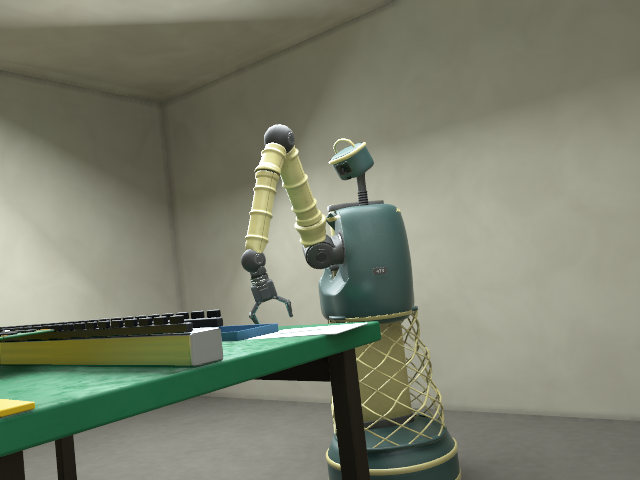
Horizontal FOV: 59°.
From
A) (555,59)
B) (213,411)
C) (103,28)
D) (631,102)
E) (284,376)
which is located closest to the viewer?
(284,376)

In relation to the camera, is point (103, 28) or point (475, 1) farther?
point (103, 28)

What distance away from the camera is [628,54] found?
9.451 ft

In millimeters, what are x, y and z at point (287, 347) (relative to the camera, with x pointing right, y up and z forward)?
(-81, -268, 1409)

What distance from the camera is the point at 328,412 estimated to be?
380.9 cm

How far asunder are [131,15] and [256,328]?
2.624m

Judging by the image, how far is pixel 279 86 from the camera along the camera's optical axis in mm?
4307

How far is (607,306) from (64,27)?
3.587m

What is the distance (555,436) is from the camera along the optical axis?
109.97 inches

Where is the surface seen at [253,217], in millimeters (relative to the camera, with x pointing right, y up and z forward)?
(-235, 79, 1995)

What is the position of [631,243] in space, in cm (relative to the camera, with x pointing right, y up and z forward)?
(159.4, -1.8, 288.9)

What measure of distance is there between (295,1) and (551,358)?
8.625 ft

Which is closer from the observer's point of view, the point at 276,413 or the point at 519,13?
the point at 519,13

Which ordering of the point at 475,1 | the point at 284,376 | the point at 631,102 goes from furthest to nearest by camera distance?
1. the point at 475,1
2. the point at 631,102
3. the point at 284,376

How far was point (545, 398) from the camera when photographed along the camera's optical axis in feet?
10.373

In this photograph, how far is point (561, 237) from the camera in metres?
3.094

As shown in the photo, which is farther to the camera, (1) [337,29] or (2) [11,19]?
(1) [337,29]

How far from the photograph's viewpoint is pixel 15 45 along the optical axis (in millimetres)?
3712

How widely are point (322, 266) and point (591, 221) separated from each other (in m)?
1.581

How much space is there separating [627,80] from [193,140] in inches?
132.18

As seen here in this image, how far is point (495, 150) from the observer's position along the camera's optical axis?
330.6cm

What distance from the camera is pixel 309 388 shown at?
418.6cm

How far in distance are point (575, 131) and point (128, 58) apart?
10.048ft
